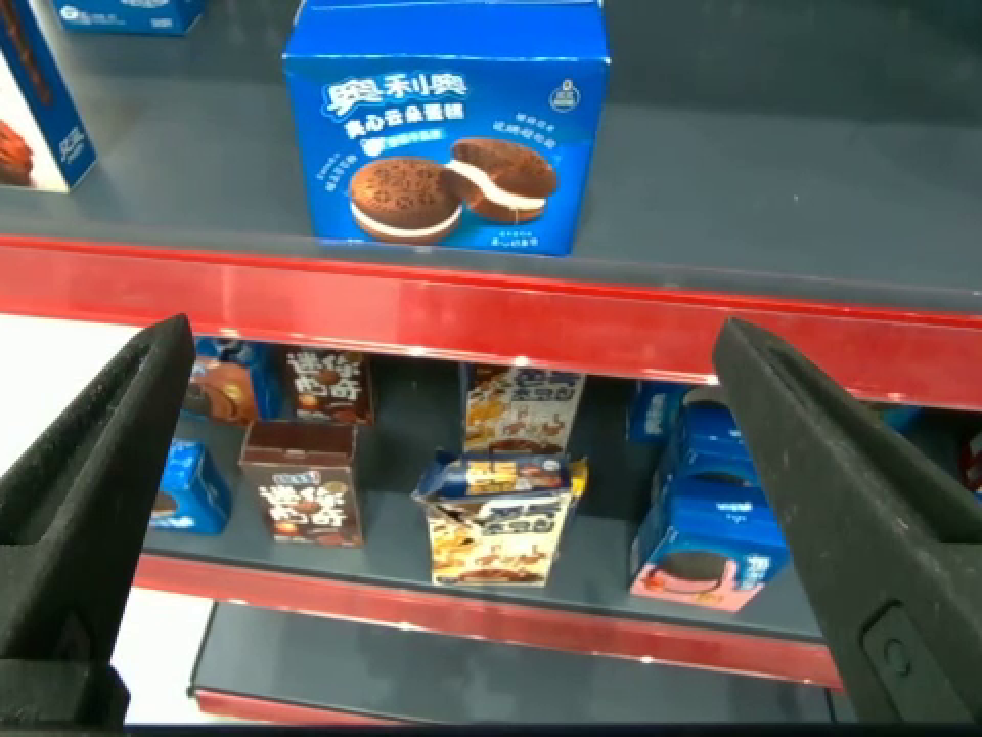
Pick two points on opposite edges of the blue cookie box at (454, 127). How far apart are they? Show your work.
Actual size ≈ 10.4 cm
Endpoints: (295, 127), (598, 127)
Size in pixels = 598 − 295 = 303 px
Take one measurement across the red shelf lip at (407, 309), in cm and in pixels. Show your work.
Actual size ≈ 3.5 cm
Endpoints: (404, 351), (411, 268)
Size in pixels = √((411 − 404)² + (351 − 268)²) = 83 px
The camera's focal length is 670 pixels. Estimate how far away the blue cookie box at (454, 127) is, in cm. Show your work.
Depth = focal length × actual size ÷ size in pixels = 670 × 10.4 ÷ 303 = 23.0 cm
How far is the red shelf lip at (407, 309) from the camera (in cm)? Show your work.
Depth = focal length × actual size ÷ size in pixels = 670 × 3.5 ÷ 83 = 28.3 cm
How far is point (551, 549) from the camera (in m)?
0.55
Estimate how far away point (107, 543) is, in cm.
9.0
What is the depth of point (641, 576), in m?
0.56
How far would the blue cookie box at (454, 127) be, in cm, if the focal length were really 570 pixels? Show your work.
Depth = focal length × actual size ÷ size in pixels = 570 × 10.4 ÷ 303 = 19.6 cm
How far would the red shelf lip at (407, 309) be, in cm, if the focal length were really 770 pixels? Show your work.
Depth = focal length × actual size ÷ size in pixels = 770 × 3.5 ÷ 83 = 32.5 cm
